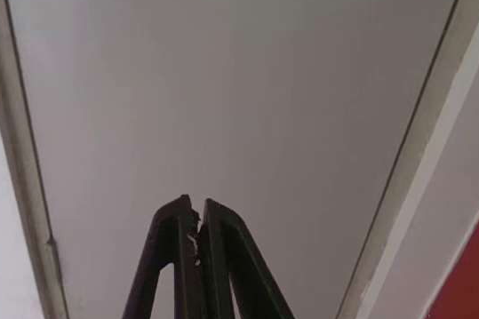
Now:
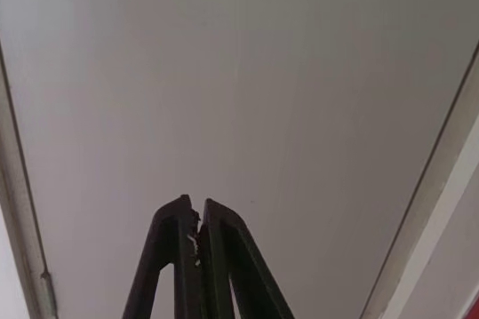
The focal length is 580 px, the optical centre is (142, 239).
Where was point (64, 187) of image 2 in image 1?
[69, 154]
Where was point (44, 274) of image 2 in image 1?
[50, 240]
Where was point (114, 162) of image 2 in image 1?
[116, 129]
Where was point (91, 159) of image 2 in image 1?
[94, 127]
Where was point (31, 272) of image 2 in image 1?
[37, 238]
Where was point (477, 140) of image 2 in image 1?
[452, 105]
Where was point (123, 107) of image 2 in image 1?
[125, 75]
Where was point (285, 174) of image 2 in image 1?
[276, 140]
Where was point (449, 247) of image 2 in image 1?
[429, 209]
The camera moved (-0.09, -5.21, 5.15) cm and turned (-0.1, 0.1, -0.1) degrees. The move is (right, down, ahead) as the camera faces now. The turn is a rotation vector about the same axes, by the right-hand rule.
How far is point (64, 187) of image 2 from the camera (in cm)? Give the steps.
Match in image 1: (69, 154)
Lens distortion: small
Without the rotation = (69, 154) rotated by (0.1, -0.1, 0.1) degrees = (68, 153)
Disparity in y = 153 - 187 = -34 px
Pixels from centre = 153 - 239 = -86 px
Depth = (focal length × move down - pixels from centre × move ahead) / disparity = (580 × (-5.21) - (-86) × 5.15) / (-34) = (-3021.8 - (-442.9)) / (-34) = -2578.9 / (-34) = 75.9 cm
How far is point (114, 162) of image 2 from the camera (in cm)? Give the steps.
Match in image 1: (116, 129)
Lens distortion: small
Without the rotation = (116, 129) rotated by (0.1, -0.1, 0.1) degrees = (115, 128)
Disparity in y = 128 - 162 = -34 px
Pixels from centre = 128 - 239 = -111 px
Depth = (focal length × move down - pixels from centre × move ahead) / disparity = (580 × (-5.21) - (-111) × 5.15) / (-34) = (-3021.8 - (-571.65)) / (-34) = -2450.15 / (-34) = 72.1 cm
